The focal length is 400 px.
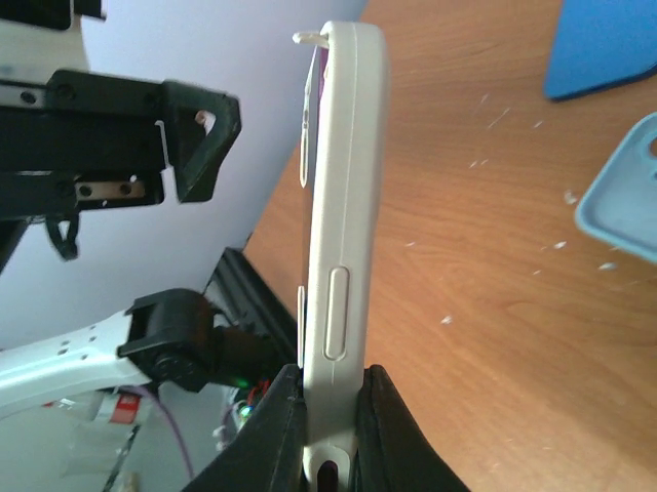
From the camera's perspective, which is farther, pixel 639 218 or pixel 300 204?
pixel 300 204

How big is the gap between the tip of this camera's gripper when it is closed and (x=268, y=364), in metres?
0.360

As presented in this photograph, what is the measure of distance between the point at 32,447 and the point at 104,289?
33.4cm

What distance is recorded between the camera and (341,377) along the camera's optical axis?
0.251ft

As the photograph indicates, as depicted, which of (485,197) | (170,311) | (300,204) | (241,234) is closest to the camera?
(485,197)

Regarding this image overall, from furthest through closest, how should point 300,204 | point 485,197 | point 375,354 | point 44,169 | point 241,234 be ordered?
point 241,234 > point 300,204 > point 375,354 > point 485,197 > point 44,169

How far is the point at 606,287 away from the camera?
0.708 ft

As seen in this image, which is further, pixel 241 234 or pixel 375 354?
pixel 241 234

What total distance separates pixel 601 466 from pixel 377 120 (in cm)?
21.4

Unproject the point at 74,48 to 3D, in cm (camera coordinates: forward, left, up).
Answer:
(19.9, 12.7, 9.8)

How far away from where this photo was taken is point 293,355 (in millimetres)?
426

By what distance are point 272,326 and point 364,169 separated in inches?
16.88

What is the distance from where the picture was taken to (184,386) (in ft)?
1.294

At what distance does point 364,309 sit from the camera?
76 mm

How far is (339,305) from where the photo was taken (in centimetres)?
7.4

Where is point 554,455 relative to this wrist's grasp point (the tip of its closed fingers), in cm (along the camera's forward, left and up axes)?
(11.1, -11.7, -7.8)

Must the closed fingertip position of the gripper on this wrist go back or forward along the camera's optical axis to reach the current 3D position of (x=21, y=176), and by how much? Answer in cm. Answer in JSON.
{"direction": "forward", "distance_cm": 8.5}

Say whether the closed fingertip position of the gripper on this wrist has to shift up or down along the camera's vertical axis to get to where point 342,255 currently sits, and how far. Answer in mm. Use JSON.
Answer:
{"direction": "up", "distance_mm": 30}

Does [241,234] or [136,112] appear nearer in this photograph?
[136,112]

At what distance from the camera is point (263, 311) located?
516 millimetres

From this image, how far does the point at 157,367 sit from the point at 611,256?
363 millimetres

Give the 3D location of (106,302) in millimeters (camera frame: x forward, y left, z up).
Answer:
(667, 371, -99)

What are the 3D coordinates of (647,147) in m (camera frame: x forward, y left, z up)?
(0.221, -0.178, 0.054)

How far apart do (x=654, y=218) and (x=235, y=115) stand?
215 mm

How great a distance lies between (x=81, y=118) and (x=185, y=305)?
23.2cm

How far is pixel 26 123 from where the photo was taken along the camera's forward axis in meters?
0.183

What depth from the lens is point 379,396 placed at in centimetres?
7.4
